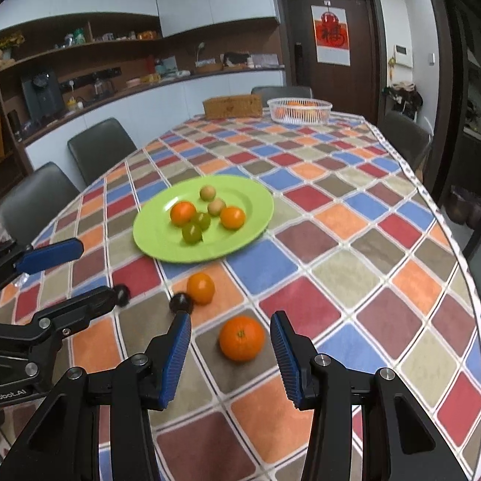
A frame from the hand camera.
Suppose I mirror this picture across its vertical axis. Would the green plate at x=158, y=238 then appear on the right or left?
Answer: right
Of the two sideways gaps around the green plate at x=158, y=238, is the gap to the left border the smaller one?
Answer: yes
